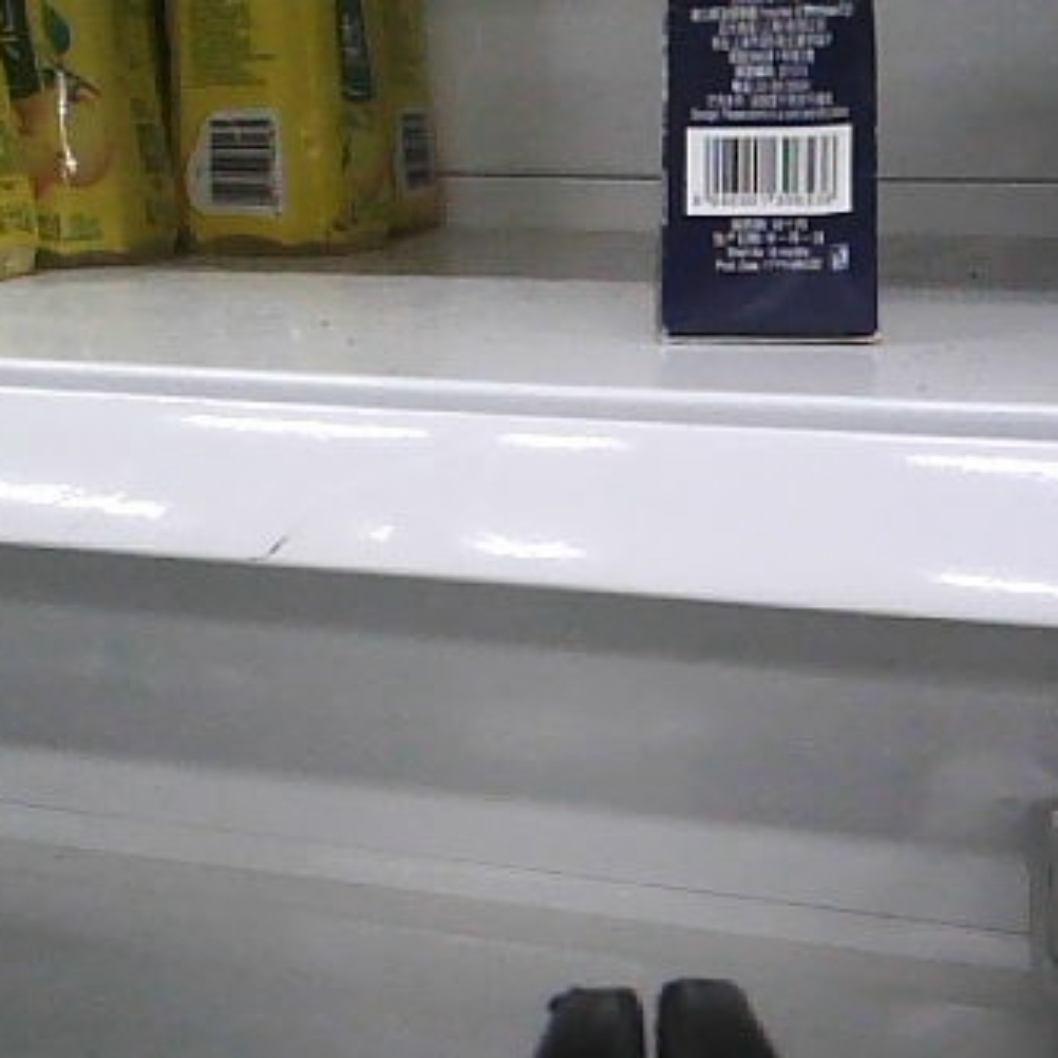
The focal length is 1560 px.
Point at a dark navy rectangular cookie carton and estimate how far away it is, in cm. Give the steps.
Position in the image: (768, 77)
Opposite edges: (666, 169), (875, 169)
Span in the image = 875 - 666 = 209 px
Actual span ≈ 3.9 cm
Distance from the camera = focal length × actual span / span in the image = 1560 × 3.9 / 209 = 29.1 cm
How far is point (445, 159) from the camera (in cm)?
59.0
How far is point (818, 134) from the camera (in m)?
0.28
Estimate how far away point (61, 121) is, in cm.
43.4
